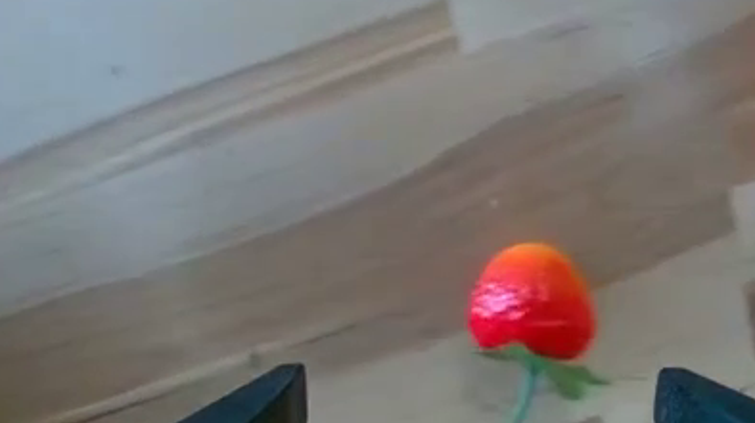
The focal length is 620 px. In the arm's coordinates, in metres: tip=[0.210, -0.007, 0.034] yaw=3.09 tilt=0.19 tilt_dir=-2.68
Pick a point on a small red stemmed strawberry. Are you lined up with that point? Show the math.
Small red stemmed strawberry: at (533, 301)
Going straight down, the gripper lands at: (443, 340)
Offset right in the picture ~ 0.015 m
Offset up in the picture ~ 0.012 m
Picture right, in the arm's axes = (cos(yaw), sin(yaw)) = (cos(3.09), sin(3.09)) = (-0.999, 0.052)
Picture up, in the arm's axes = (-sin(yaw), cos(yaw)) = (-0.052, -0.999)
Move = offset right * picture right + offset up * picture up = 0.015 * (-0.999, 0.052) + 0.012 * (-0.052, -0.999) = (-0.016, -0.011) m
Goal = tip + move = (0.210, -0.007) + (-0.016, -0.011) = (0.194, -0.018) m
Length of the move = sqrt((-0.016)**2 + (-0.011)**2) = 0.019 m
Lined up (within 0.02 m)? 0.019 < 0.02, so yes
